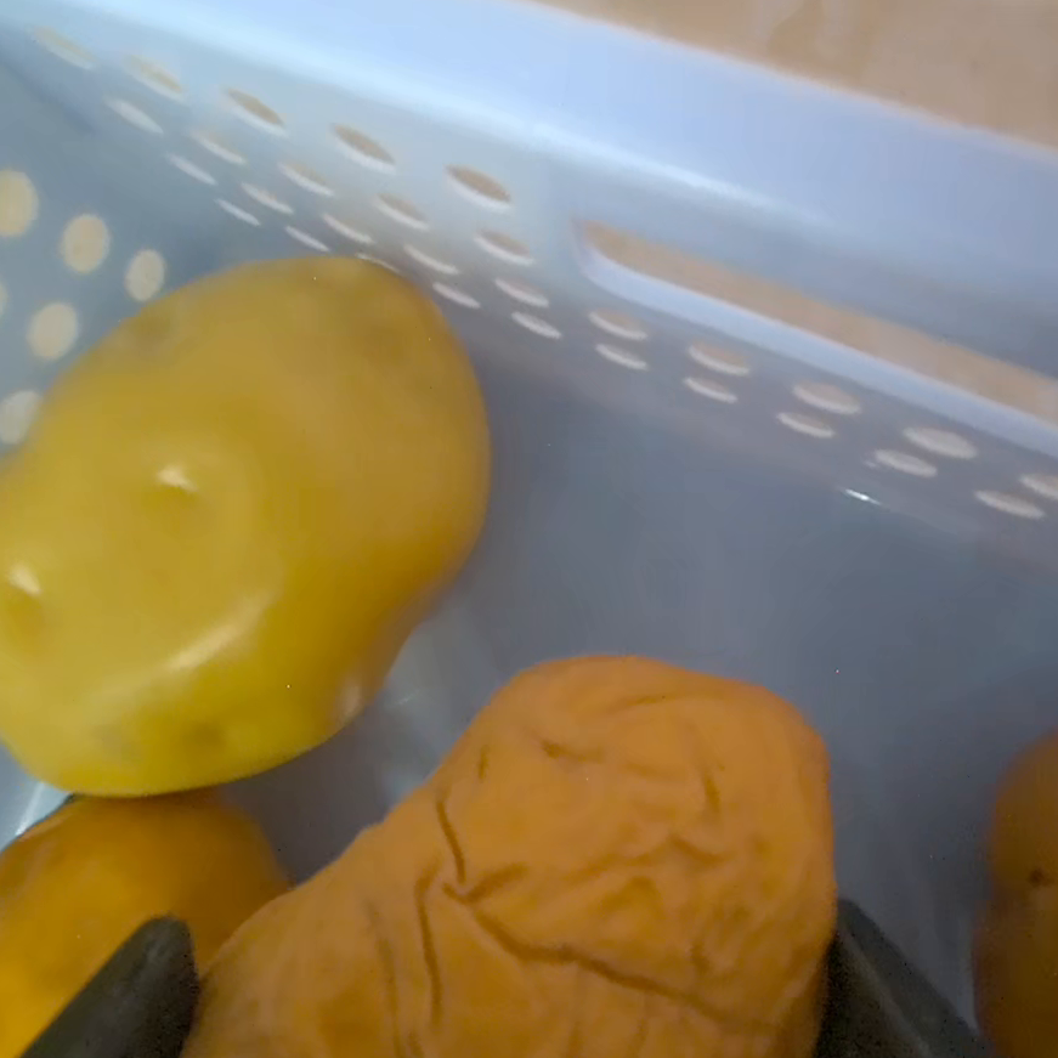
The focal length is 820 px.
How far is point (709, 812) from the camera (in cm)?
7.9
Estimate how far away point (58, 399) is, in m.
0.119
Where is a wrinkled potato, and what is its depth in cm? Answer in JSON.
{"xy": [501, 1040], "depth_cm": 6.8}
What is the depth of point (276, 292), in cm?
11.8
